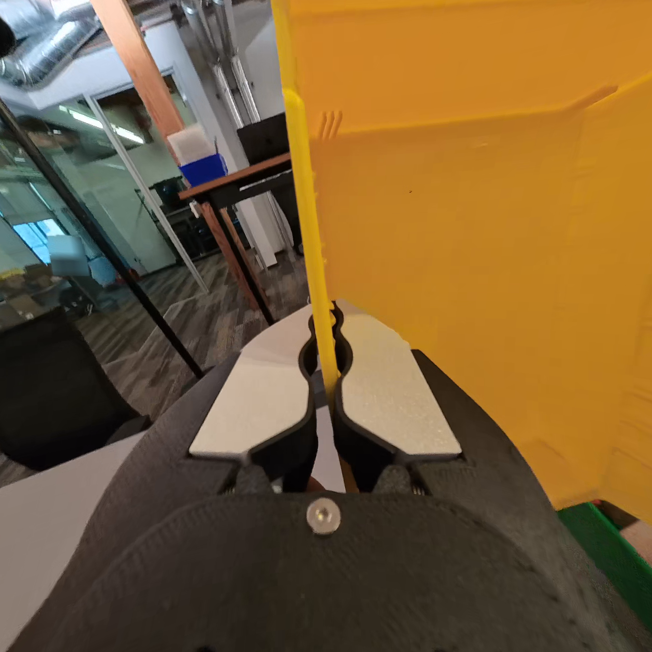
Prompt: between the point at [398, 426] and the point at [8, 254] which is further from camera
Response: The point at [8, 254].

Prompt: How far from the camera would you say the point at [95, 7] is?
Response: Its depth is about 1.769 m.

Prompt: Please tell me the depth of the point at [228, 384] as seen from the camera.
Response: It's 0.081 m away.

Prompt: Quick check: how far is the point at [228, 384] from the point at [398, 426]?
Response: I'd say 0.049 m.

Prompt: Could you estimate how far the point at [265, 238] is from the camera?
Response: Approximately 3.867 m.

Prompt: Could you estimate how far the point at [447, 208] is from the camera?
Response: 0.156 m from the camera.

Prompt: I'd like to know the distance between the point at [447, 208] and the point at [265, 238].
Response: roughly 3.999 m

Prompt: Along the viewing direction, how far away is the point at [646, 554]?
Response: Somewhere near 0.271 m.

